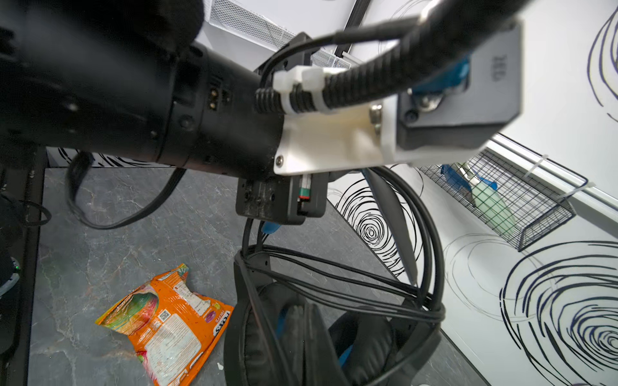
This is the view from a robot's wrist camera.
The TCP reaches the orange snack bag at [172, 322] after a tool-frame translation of 0.178 m to the left, 0.200 m down and 0.132 m forward.
